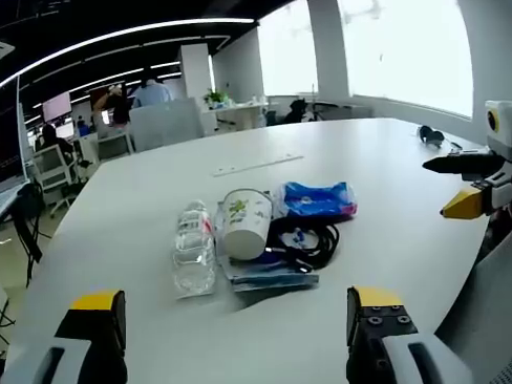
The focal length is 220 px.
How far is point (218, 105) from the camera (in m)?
3.426
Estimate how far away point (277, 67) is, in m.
3.669
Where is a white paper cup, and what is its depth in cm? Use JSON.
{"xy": [246, 207], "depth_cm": 28.2}
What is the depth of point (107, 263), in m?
0.313
